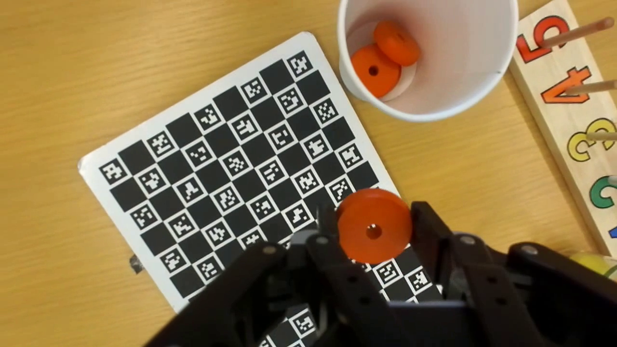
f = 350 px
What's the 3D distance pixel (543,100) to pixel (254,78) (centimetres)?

22.4 centimeters

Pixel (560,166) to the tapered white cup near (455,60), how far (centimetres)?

15.6 centimeters

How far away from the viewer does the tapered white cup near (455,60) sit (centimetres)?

21.2 centimeters

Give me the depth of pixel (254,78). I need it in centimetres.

26.5 centimeters

